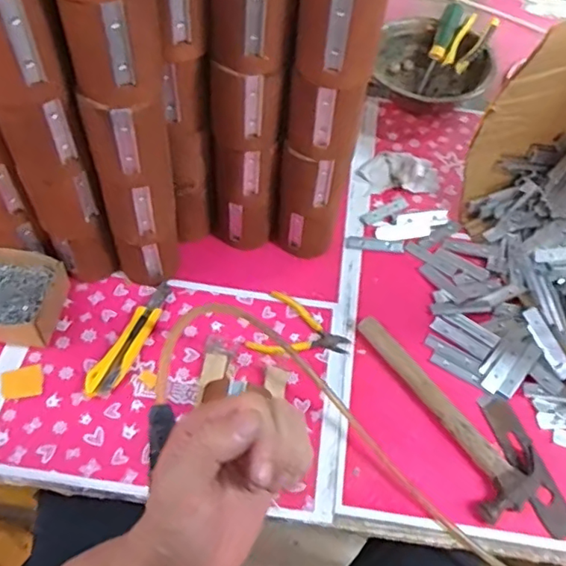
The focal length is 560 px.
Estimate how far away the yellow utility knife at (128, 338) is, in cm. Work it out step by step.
Opposite edges: (169, 286), (87, 396)
True span across the line of sight ~ 17.2 cm
Span in the image = sqrt((169 - 87)**2 + (396 - 286)**2) = 137 px
Depth = focal length * true span / span in the image = 560 * 17.2 / 137 = 70.3 cm
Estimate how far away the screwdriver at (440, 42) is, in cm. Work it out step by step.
Opposite edges: (458, 2), (416, 92)
True span across the line of sight ~ 17.8 cm
Span in the image = sqrt((458 - 416)**2 + (92 - 2)**2) = 99 px
Depth = focal length * true span / span in the image = 560 * 17.8 / 99 = 100.7 cm
